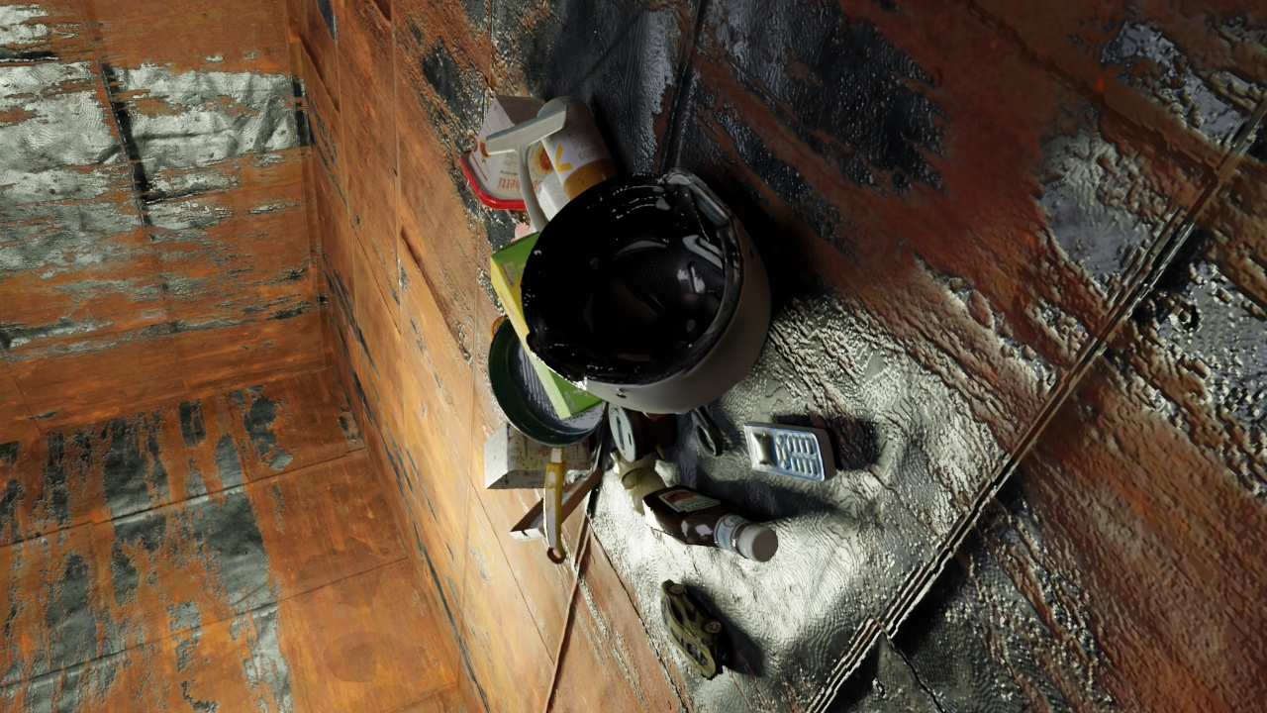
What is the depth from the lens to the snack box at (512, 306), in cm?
109.7
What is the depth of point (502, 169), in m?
1.16
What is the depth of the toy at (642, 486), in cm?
113.8
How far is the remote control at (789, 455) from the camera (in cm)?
87.2
